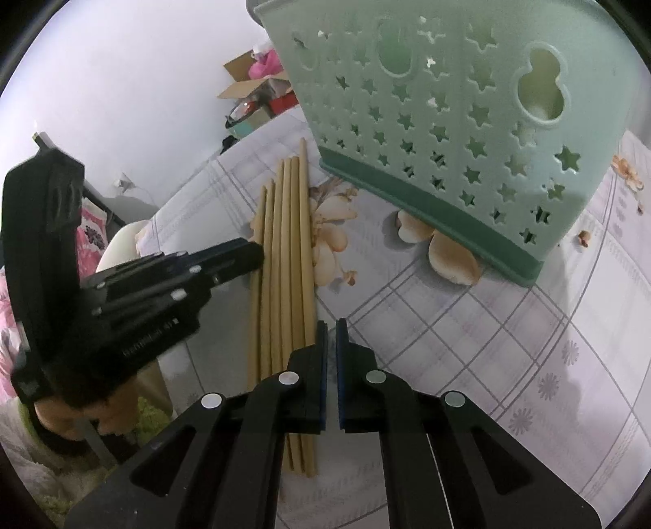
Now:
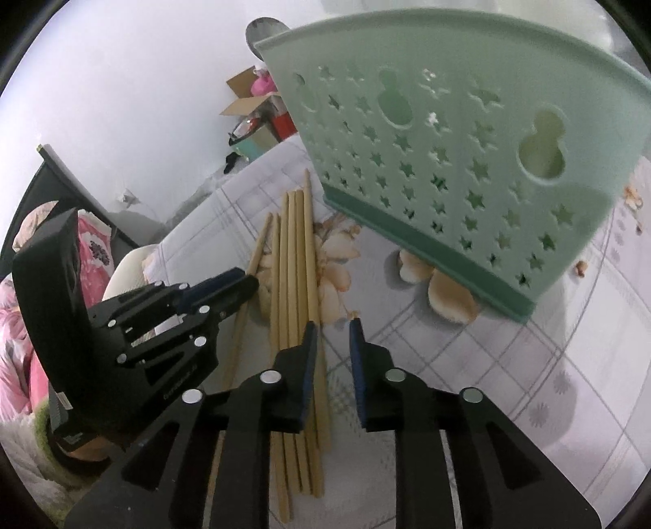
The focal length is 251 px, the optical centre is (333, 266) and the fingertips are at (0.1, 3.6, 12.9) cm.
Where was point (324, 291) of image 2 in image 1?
[319, 252]
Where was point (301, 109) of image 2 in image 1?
[299, 69]
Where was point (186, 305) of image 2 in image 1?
[179, 271]
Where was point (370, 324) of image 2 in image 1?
[367, 285]
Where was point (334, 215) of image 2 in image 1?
[330, 179]
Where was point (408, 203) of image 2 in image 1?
[407, 159]
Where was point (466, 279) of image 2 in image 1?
[468, 239]
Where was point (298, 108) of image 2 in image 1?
[295, 68]
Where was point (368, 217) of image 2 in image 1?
[366, 178]
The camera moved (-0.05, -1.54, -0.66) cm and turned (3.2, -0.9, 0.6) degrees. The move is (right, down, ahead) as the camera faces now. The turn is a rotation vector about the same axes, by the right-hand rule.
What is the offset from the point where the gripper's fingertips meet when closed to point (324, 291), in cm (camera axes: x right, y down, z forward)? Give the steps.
In image 1: (319, 252)
Lens distortion: small
Without the rotation = (319, 252) rotated by (-3.2, 0.9, -0.6) degrees = (323, 266)
Disparity in y = 266 − 291 = -25 px
Pixels from centre = 266 − 266 = 0 px
Depth = (focal length × move down − pixels from centre × move ahead) / disparity = (251 × (-1.54) − 0 × (-0.66)) / (-25) = (-386.54 − 0) / (-25) = -386.54 / (-25) = 15.5 cm
Right of the camera = (x − centre x) × depth / focal length = (324 − 333) × 15.5 / 251 = -0.6 cm
Down from the camera = (y − centre y) × depth / focal length = (291 − 266) × 15.5 / 251 = 1.5 cm
Offset = (right, down, depth) − fingertips = (-0.6, 1.5, 15.5) − (0.1, 3.6, 12.9) = (-0.7, -2.1, 2.6) cm
Between the fingers? no
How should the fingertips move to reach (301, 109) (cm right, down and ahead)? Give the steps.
In image 1: (299, 69)
Lens distortion: too large to triangulate
Estimated depth ≈ 11.5 cm
Right of the camera ≈ -1.7 cm
Down from the camera ≈ -8.5 cm
Offset = (right, down, depth) − fingertips = (-1.7, -8.5, 11.5) − (0.1, 3.6, 12.9) = (-1.8, -12.1, -1.4) cm
Between the fingers? no
